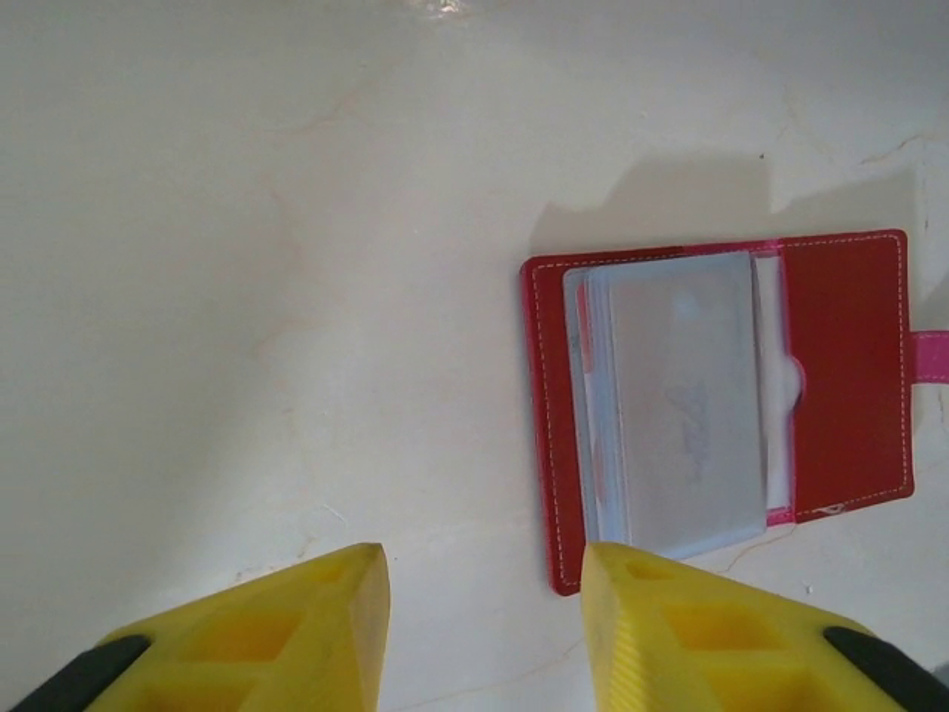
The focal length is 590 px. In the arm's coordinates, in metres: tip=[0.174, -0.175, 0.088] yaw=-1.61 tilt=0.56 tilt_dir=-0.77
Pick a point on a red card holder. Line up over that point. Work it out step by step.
Red card holder: at (854, 349)
Spot straight below the gripper: (383, 471)
Gap right in the picture ≈ 0.176 m
Gap up in the picture ≈ 0.030 m
Picture right, in the arm's axes = (cos(yaw), sin(yaw)) = (cos(-1.61), sin(-1.61)) = (-0.039, -0.999)
Picture up, in the arm's axes = (-sin(yaw), cos(yaw)) = (0.999, -0.039)
Move = gap right × picture right + gap up × picture up = 0.176 × (-0.039, -0.999) + 0.030 × (0.999, -0.039) = (0.023, -0.177) m
Target = tip + move = (0.174, -0.175) + (0.023, -0.177) = (0.197, -0.352) m
Distance to move = √(0.023² + (-0.177)²) = 0.178 m
Lined up to begin with (within 0.02 m)? 0.178 ≥ 0.02, so no
